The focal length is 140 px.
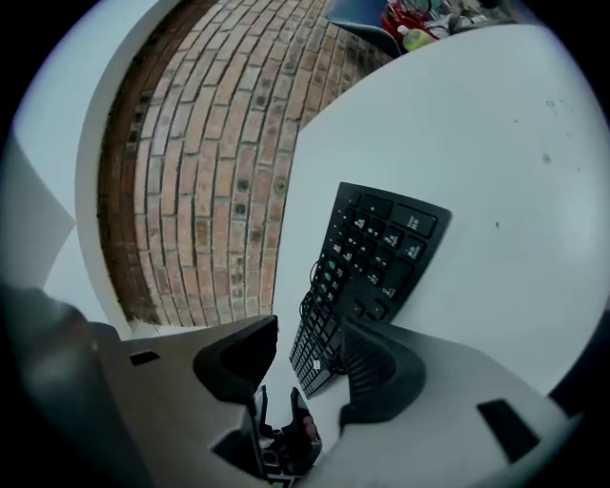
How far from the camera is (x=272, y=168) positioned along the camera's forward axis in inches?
18.10

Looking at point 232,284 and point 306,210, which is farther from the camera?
point 232,284

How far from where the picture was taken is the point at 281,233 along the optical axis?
0.548 metres

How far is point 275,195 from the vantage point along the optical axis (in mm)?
496

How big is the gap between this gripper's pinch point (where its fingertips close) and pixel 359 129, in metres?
0.278

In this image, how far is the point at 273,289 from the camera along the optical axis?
61.2cm

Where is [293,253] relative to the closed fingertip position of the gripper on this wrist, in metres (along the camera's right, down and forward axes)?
(-0.036, -0.030, 0.327)

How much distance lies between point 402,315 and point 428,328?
3.3 cm

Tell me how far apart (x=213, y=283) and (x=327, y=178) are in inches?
21.41

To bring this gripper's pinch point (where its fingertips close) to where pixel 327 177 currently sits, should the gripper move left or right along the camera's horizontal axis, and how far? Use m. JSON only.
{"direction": "right", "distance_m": 0.048}

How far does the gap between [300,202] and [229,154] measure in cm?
29.0

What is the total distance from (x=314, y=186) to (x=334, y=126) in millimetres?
143

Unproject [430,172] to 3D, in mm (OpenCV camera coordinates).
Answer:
(124, -74, 112)

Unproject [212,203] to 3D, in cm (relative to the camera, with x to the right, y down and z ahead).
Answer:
(-31.4, -13.9, 42.1)

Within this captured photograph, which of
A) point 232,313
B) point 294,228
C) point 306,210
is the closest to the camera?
point 306,210

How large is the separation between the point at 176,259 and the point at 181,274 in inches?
2.33

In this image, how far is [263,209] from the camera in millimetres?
495

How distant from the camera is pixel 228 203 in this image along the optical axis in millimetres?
442

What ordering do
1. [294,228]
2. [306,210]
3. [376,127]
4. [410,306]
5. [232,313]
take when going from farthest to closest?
[232,313]
[294,228]
[306,210]
[376,127]
[410,306]

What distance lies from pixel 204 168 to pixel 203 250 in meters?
0.277

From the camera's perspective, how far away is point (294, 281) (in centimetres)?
41.8

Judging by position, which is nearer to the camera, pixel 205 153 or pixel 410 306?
pixel 410 306

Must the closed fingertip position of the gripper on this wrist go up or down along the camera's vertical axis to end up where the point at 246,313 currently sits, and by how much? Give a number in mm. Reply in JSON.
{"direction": "down", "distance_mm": 253}

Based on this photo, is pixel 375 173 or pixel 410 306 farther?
pixel 375 173

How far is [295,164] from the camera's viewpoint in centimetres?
45.2

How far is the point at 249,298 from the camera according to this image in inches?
22.92

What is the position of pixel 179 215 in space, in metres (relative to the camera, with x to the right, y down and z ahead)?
(-0.425, -0.099, 0.389)
